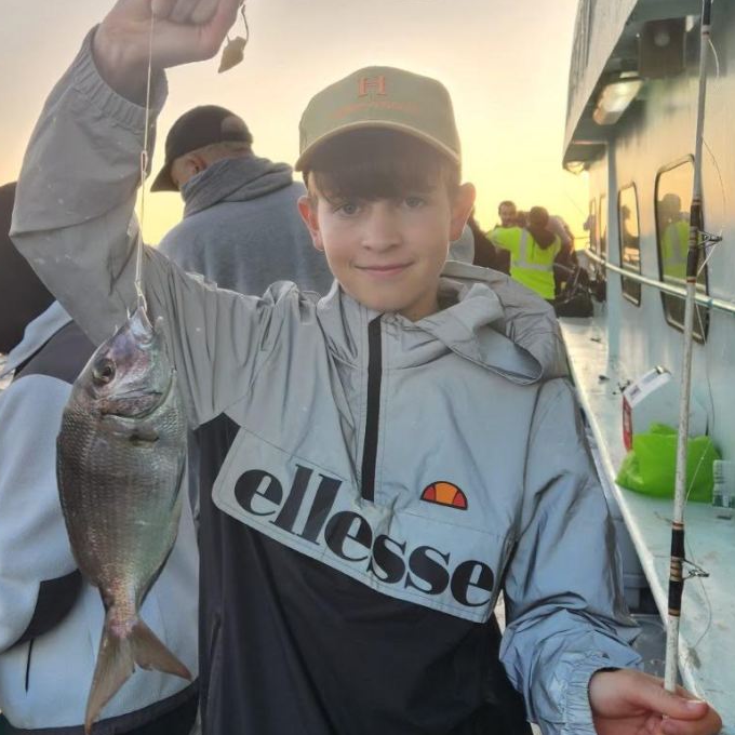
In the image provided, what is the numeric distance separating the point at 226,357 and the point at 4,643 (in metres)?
0.96

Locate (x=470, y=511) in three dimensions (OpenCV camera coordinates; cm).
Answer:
(21, 29, 188)

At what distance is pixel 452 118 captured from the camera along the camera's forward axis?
1.99m

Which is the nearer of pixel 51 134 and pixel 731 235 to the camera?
pixel 51 134

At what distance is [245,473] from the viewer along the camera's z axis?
1961 millimetres

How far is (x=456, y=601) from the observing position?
73.7 inches

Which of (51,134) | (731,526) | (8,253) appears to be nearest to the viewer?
(51,134)

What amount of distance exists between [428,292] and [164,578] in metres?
1.03

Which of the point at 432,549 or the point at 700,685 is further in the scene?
the point at 700,685

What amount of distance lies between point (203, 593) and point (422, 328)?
79 centimetres

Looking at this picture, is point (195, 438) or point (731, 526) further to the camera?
point (731, 526)

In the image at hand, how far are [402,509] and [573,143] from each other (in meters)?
8.64

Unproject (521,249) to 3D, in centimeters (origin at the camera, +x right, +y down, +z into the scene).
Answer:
(242, -187, 1421)

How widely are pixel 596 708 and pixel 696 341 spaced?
332 centimetres

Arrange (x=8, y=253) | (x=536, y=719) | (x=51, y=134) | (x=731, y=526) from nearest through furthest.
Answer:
1. (x=51, y=134)
2. (x=536, y=719)
3. (x=8, y=253)
4. (x=731, y=526)

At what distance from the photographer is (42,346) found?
2227 millimetres

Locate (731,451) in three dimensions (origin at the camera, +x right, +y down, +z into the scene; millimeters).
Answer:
(1541, 352, 3911)

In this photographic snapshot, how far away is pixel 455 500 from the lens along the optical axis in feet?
6.20

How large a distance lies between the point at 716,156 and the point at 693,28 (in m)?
1.07

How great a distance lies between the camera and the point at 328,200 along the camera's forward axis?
6.32ft

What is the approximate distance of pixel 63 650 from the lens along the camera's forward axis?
229cm

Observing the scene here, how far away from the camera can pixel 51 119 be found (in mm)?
1471

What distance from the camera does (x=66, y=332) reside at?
7.27 ft
